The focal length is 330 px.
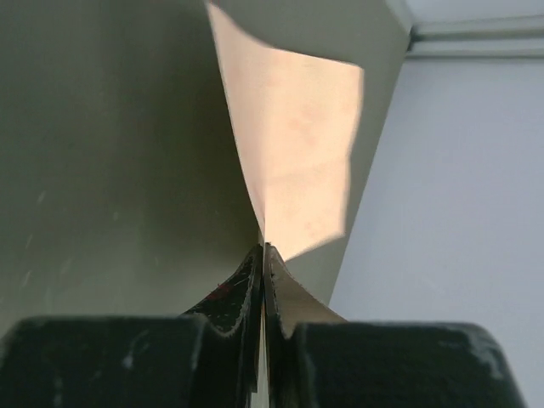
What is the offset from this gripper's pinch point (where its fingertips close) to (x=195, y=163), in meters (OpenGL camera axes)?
(-0.035, 0.042, -0.021)

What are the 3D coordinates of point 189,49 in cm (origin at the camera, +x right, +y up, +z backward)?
(-3.8, 7.1, -15.0)

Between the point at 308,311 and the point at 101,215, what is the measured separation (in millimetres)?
102

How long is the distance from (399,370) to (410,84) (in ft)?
1.329

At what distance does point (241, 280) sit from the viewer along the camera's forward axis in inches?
4.22

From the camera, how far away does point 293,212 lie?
24.1cm

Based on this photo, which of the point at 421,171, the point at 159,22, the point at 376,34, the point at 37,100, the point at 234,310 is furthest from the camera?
the point at 421,171

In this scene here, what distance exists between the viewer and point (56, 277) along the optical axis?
134mm

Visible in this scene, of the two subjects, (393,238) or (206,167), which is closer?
(206,167)

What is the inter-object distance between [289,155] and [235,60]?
0.232 ft

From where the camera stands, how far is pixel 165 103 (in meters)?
0.149

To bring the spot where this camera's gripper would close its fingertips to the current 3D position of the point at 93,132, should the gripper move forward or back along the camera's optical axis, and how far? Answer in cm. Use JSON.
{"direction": "back", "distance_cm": 1.9}

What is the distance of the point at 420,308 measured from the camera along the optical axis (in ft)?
1.152

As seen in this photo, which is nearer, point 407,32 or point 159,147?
point 159,147

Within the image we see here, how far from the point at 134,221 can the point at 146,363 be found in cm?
13.3

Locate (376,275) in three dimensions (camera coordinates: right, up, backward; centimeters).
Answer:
(12.0, -8.0, -38.4)

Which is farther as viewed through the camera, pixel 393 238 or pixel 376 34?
pixel 393 238

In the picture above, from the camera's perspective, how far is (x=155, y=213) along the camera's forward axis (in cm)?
16.1

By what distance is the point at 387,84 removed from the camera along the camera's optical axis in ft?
0.995

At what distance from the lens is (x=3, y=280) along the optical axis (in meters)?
0.121

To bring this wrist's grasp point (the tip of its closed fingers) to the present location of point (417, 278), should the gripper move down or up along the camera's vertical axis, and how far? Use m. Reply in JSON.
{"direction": "down", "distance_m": 0.057}

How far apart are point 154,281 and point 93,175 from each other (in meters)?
0.064

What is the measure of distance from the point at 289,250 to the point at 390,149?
0.208m

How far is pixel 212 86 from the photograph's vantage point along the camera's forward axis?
16.5cm

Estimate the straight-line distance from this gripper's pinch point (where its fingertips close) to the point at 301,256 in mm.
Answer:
129

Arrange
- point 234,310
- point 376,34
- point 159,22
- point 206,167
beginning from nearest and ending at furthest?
1. point 234,310
2. point 159,22
3. point 206,167
4. point 376,34

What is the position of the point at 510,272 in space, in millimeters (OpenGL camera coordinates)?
(221, -61, -306)
